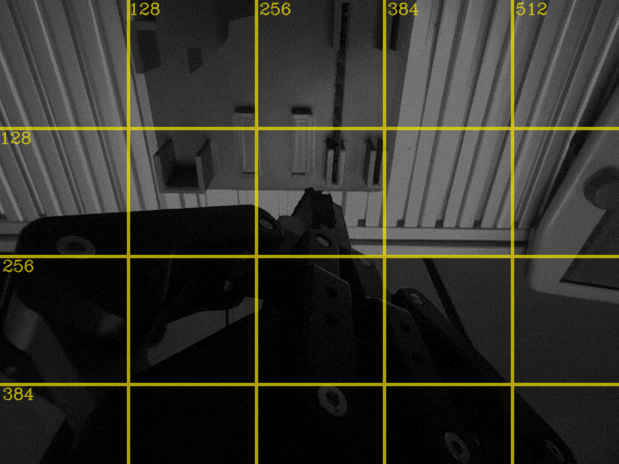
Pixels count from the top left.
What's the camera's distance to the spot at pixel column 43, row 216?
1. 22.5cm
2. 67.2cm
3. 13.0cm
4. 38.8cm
4

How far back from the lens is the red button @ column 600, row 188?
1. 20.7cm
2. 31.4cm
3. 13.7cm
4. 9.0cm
2

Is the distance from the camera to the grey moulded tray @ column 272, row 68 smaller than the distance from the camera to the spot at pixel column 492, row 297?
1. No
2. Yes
2

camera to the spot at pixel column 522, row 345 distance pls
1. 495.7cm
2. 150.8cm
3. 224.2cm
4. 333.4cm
2

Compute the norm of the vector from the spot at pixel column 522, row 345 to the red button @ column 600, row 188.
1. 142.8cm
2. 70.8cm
1

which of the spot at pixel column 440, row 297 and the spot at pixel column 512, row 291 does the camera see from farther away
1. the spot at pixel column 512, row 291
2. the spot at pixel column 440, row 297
1

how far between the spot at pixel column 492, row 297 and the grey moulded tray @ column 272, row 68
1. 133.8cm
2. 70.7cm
1

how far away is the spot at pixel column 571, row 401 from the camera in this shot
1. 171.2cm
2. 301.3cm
1

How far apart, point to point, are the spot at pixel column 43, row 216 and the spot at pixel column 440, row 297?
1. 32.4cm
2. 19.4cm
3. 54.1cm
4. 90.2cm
4

